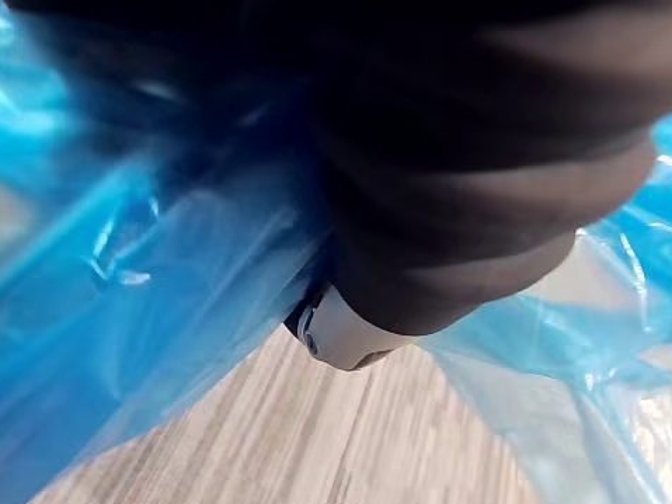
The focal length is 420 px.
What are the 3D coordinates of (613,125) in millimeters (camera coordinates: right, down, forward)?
(42, -19, 70)

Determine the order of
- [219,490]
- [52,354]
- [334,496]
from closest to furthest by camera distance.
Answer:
[52,354]
[219,490]
[334,496]

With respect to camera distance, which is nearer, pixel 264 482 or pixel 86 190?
pixel 86 190

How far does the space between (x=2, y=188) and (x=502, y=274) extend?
0.351ft

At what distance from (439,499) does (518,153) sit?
3.688 feet

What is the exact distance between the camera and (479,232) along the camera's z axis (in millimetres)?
81

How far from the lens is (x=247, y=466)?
26.10 inches

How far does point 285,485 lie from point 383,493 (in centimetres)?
27.0

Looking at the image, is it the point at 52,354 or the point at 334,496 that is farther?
the point at 334,496

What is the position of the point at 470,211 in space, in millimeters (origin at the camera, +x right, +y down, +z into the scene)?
(24, -7, 78)

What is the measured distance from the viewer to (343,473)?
805 mm

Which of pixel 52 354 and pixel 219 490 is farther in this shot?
pixel 219 490

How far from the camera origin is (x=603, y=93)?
63 millimetres

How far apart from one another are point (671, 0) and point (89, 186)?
101 mm

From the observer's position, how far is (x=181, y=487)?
0.57m

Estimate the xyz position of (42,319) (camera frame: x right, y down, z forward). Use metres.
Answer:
(-0.063, 0.014, 0.087)

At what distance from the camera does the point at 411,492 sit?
0.93m

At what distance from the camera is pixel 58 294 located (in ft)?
0.28

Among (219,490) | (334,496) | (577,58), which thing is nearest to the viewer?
(577,58)

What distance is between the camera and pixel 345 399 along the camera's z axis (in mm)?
862

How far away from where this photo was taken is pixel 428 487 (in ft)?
3.19

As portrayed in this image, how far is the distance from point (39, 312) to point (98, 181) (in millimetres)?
31
